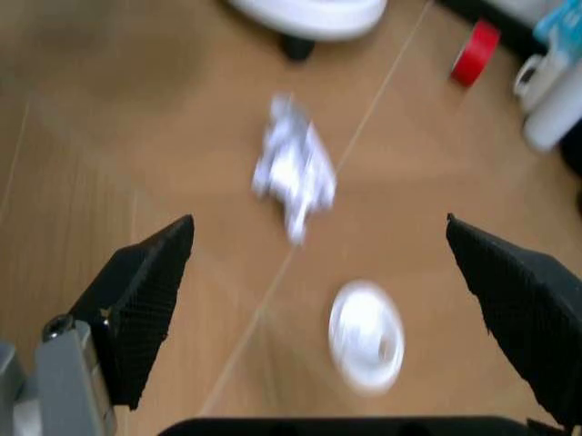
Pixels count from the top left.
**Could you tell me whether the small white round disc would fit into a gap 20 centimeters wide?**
yes

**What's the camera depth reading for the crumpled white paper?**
37.5 centimeters

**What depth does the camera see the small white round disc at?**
37.3 centimeters

